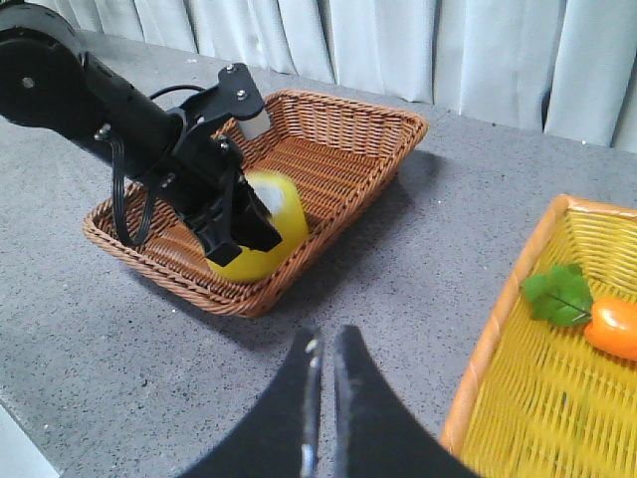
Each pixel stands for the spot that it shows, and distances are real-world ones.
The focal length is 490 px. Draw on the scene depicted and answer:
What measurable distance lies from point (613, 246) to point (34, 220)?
651 mm

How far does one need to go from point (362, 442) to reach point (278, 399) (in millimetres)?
18

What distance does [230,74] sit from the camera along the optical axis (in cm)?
36.6

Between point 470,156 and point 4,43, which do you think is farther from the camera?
point 470,156

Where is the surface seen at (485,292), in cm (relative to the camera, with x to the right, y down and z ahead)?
(14.9, 5.8, 44.8)

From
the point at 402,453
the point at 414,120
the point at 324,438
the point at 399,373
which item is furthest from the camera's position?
the point at 414,120

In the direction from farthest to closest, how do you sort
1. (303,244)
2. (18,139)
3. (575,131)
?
1. (18,139)
2. (575,131)
3. (303,244)

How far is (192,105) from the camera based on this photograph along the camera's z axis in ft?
1.19

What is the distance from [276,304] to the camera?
0.47 metres

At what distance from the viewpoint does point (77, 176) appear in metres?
0.70

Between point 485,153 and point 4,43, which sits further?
point 485,153

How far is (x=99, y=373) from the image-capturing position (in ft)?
1.43

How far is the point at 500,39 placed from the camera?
57.0 cm

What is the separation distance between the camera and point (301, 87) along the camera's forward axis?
821mm

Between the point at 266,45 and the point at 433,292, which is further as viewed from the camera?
the point at 266,45

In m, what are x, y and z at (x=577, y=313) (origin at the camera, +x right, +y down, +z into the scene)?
(0.196, 0.065, 0.377)

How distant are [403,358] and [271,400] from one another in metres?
0.34

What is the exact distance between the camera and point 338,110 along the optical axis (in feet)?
2.04

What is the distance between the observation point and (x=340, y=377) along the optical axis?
88 mm

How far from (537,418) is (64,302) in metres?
0.45

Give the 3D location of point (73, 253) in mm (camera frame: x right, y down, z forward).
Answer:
(-289, 29, 569)

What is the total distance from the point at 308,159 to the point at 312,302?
0.753ft

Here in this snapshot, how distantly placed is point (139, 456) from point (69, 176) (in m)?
0.47
